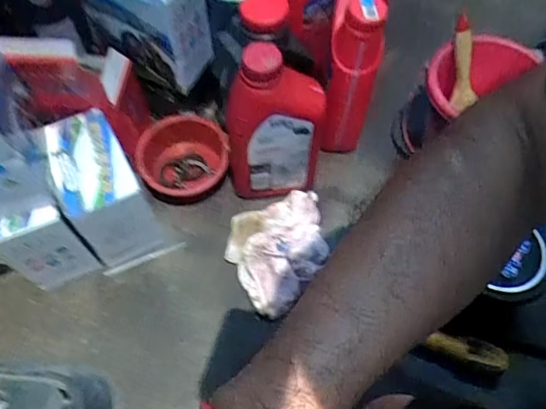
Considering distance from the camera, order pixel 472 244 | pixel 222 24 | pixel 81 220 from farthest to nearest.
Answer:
pixel 222 24
pixel 81 220
pixel 472 244

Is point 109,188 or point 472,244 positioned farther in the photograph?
point 109,188

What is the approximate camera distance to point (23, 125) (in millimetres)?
468

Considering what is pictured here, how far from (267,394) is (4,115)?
1.135 feet

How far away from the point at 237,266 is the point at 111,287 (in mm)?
156

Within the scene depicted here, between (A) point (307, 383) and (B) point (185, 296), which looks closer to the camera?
(A) point (307, 383)

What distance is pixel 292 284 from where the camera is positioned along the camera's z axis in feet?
1.873

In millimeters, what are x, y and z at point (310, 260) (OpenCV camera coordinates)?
(45, 67, 580)

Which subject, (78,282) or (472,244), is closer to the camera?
(472,244)

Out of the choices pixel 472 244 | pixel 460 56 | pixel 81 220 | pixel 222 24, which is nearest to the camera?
pixel 472 244

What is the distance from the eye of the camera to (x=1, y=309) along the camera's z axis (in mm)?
598

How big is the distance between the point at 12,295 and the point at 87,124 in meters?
0.242

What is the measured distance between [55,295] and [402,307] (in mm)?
499

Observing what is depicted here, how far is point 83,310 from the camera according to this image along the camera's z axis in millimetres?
587

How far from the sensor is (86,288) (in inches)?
23.63

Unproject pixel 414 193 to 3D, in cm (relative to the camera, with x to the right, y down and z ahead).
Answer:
(7.2, -0.6, 24.8)

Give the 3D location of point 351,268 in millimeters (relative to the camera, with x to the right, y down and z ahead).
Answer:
(39, 32, 240)

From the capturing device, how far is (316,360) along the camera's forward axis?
20.9 cm

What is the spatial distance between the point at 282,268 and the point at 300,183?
0.124m

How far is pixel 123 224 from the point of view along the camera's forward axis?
53.4cm

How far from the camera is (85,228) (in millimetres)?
515

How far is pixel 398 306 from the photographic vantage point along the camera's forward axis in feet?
0.751

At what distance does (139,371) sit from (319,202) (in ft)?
0.996
